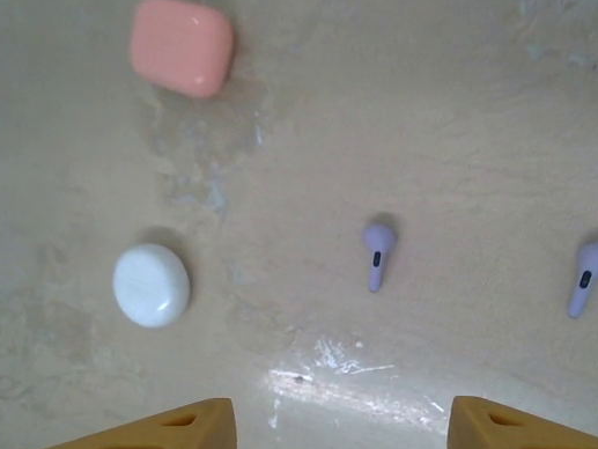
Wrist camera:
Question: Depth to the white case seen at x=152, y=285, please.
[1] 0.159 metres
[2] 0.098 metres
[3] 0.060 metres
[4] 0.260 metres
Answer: [4] 0.260 metres

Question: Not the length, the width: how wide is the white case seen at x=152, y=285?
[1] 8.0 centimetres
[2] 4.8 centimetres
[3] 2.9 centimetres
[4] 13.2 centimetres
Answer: [2] 4.8 centimetres

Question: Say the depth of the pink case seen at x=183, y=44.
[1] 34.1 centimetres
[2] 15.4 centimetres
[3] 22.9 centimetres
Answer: [3] 22.9 centimetres

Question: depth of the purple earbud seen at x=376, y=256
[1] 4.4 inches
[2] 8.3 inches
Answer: [2] 8.3 inches

